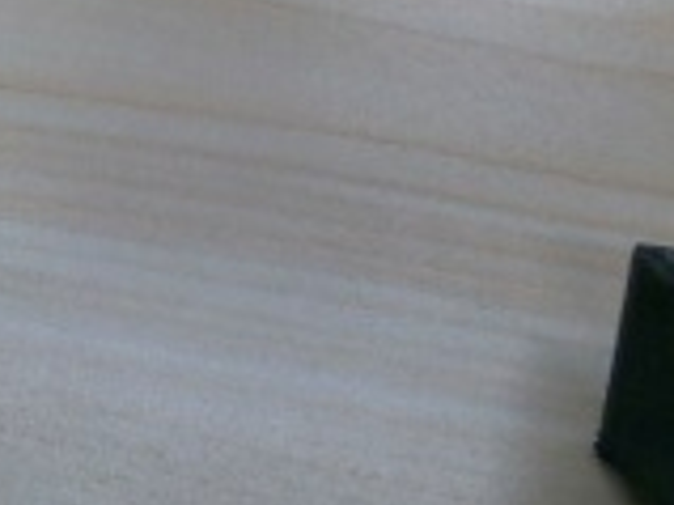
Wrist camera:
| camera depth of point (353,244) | 0.12 metres. |
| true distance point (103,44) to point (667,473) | 0.09 metres. |
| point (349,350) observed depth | 0.11 metres. |
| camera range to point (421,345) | 0.11 metres. |
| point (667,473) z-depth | 0.09 metres. |
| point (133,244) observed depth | 0.11 metres. |
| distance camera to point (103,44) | 0.13 metres. |
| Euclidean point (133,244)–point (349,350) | 0.03 metres. |
